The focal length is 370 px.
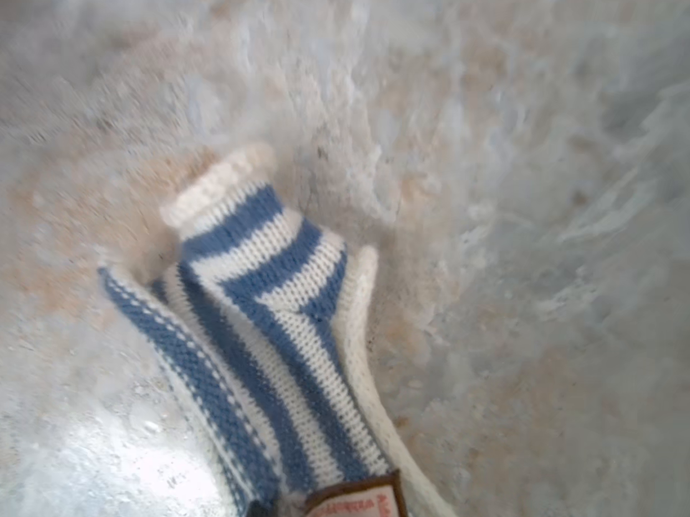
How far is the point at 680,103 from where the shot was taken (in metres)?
0.158

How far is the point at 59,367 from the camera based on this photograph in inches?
5.00

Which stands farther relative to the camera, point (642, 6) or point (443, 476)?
point (642, 6)

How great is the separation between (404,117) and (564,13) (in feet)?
0.199

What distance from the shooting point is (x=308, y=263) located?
0.132 meters

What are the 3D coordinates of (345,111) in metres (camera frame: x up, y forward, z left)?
(0.050, 0.149, 0.002)

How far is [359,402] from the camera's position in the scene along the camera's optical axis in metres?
0.129

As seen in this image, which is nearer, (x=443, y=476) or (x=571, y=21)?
(x=443, y=476)

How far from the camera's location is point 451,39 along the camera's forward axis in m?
0.156

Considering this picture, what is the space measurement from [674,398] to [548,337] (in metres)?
0.041

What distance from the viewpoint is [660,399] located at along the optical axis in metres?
0.144

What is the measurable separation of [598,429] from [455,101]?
11.6cm

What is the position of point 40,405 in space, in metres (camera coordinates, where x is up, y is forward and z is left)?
(-0.055, 0.124, 0.123)

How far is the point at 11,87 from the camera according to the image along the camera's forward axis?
0.462 ft

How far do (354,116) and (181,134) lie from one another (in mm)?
67

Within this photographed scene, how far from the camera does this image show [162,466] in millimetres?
126

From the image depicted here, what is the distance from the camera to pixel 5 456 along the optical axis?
4.73 inches

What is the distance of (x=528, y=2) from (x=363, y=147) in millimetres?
71

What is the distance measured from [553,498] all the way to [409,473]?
49 millimetres

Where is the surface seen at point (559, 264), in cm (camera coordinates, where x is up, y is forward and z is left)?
(-0.3, 14.8, -7.0)
